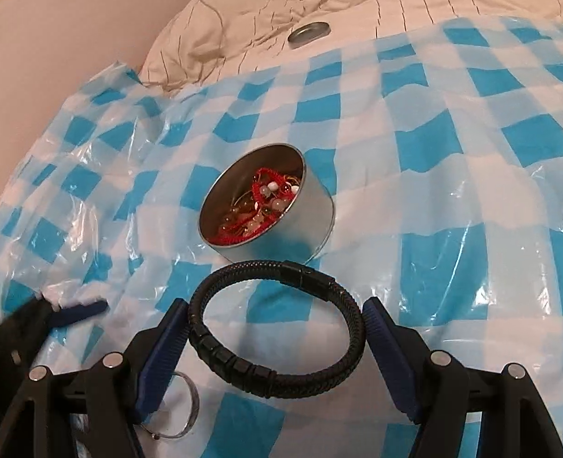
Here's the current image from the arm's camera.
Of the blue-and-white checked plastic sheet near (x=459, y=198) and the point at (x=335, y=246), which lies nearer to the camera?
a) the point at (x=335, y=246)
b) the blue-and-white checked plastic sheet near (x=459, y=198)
b
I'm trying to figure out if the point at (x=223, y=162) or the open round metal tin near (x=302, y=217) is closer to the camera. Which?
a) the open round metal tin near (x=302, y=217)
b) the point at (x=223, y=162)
a
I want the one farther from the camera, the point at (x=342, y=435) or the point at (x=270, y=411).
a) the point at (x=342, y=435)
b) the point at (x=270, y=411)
b
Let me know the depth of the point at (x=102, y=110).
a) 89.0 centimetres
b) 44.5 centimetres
b
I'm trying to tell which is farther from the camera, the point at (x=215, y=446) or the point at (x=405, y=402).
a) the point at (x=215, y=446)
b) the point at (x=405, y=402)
a
